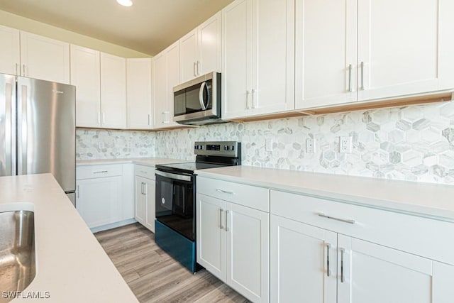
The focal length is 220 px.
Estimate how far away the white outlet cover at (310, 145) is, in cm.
171.8
